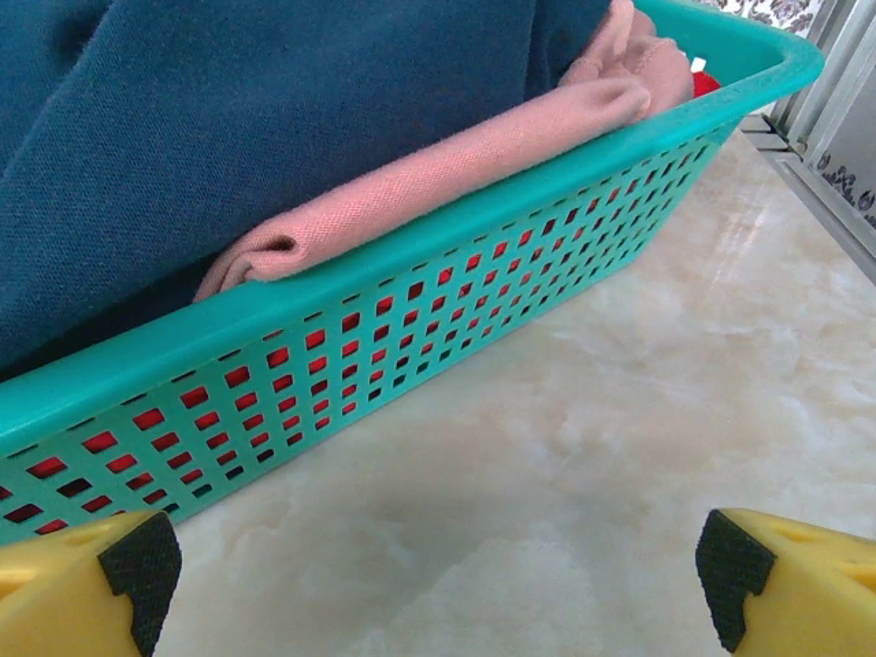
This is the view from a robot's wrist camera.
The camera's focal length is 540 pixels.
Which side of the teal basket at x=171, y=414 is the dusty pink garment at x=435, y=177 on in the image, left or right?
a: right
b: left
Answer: a
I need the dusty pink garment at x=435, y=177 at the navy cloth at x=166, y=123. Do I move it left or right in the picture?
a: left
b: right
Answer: a
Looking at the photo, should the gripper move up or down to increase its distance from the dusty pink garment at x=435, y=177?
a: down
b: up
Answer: a
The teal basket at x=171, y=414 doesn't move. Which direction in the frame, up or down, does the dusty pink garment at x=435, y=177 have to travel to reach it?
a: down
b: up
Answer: a
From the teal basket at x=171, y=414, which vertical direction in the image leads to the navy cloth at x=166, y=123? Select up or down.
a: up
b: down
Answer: a
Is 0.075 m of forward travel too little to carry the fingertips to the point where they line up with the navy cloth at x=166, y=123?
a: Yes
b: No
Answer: b
